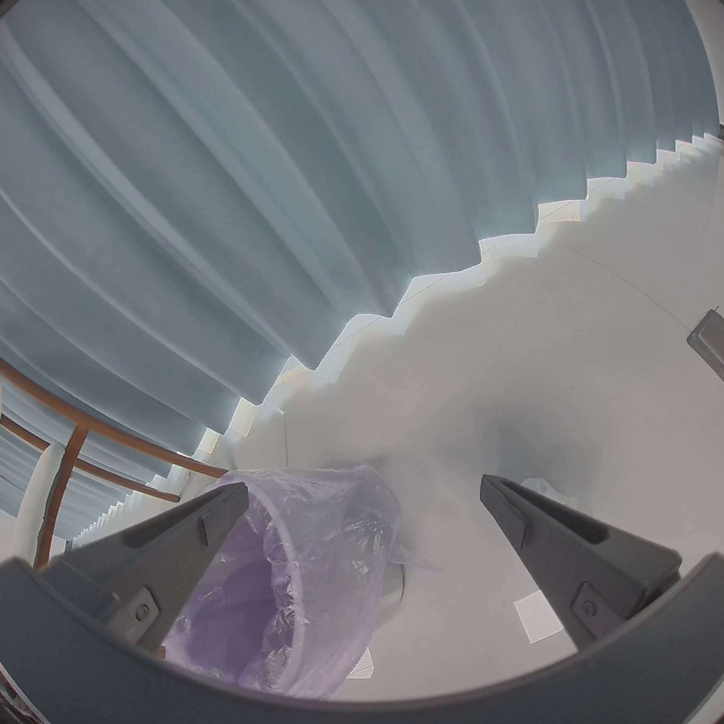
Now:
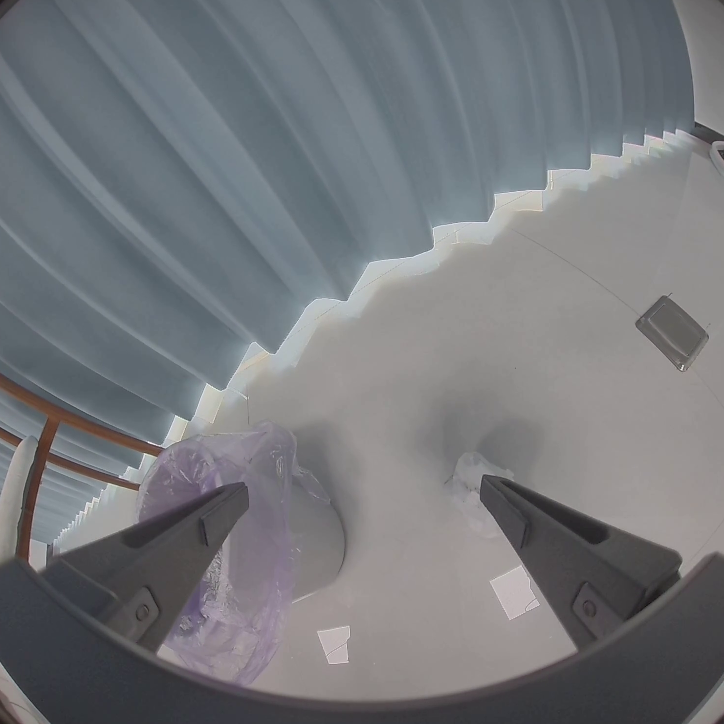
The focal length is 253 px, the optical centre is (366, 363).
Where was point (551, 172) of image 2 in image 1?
[590, 181]
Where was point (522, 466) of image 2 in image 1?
[580, 491]
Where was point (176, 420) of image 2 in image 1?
[208, 432]
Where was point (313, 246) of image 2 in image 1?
[358, 259]
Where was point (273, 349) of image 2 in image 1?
[312, 365]
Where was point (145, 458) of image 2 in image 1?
[174, 468]
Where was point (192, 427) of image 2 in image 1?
[224, 440]
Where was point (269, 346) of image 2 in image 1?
[309, 361]
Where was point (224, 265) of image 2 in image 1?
[265, 278]
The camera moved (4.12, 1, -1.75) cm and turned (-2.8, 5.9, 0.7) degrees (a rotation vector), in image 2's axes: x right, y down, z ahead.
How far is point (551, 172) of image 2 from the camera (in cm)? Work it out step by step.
Match in image 1: (590, 181)
Lens distortion: too large to triangulate
Depth by eye: about 52.8 cm
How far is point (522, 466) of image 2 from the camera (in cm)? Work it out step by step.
Match in image 1: (580, 491)
Lens distortion: too large to triangulate
Depth by eye: about 30.0 cm
